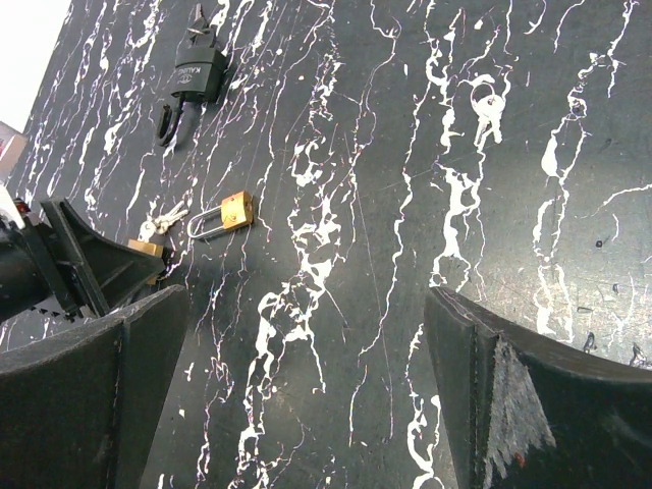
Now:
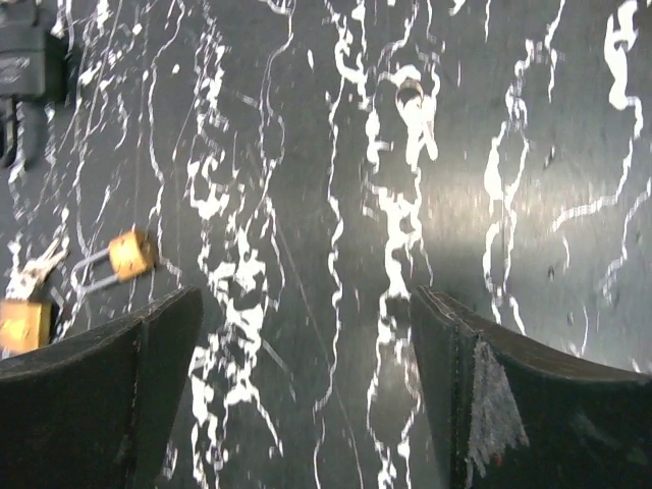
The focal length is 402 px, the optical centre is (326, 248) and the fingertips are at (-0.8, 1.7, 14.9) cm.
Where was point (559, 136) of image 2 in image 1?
[616, 126]
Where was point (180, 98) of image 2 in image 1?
[300, 98]
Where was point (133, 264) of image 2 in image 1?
[237, 217]
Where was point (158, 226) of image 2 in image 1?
[261, 193]
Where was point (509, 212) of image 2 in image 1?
[563, 188]
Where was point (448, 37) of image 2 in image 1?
[522, 51]
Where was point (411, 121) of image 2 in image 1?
[482, 114]
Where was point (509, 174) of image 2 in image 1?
[565, 158]
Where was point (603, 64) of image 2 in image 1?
out of view
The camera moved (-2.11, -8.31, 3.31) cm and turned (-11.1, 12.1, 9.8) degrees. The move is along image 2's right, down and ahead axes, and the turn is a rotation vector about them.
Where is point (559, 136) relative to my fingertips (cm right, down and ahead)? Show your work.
In image 1: (616, 126)
Lens distortion: small
Without the rotation = (616, 126) rotated by (11.1, -12.1, -9.8) degrees = (492, 14)
Disparity in y = 14 − 136 = -122 px
Pixels from centre = 14 − 248 = -234 px
Depth = (focal length × move down − pixels from centre × move ahead) / disparity = (402 × (-8.31) − (-234) × 3.31) / (-122) = (-3340.62 − (-774.54)) / (-122) = -2566.08 / (-122) = 21.0 cm
Right of the camera = (x − centre x) × depth / focal length = (559 − 326) × 21.0 / 402 = 12.2 cm
Down from the camera = (y − centre y) × depth / focal length = (136 − 248) × 21.0 / 402 = -5.9 cm
From the fingertips = (right, down, depth) − fingertips = (12.2, -5.9, 21.0) − (-0.8, 1.7, 14.9) = (13.0, -7.6, 6.1) cm
Between the fingers? no
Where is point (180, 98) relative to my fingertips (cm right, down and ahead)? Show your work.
In image 1: (300, 98)
Lens distortion: small
Without the rotation = (300, 98) rotated by (11.1, -12.1, -9.8) degrees = (168, 7)
Disparity in y = 7 − 98 = -91 px
Pixels from centre = 7 − 248 = -241 px
Depth = (focal length × move down − pixels from centre × move ahead) / disparity = (402 × (-8.31) − (-241) × 3.31) / (-91) = (-3340.62 − (-797.71)) / (-91) = -2542.91 / (-91) = 27.9 cm
Right of the camera = (x − centre x) × depth / focal length = (180 − 326) × 27.9 / 402 = -10.1 cm
Down from the camera = (y − centre y) × depth / focal length = (98 − 248) × 27.9 / 402 = -10.4 cm
From the fingertips = (right, down, depth) − fingertips = (-10.1, -10.4, 27.9) − (-0.8, 1.7, 14.9) = (-9.3, -12.1, 13.0) cm
Between the fingers? no
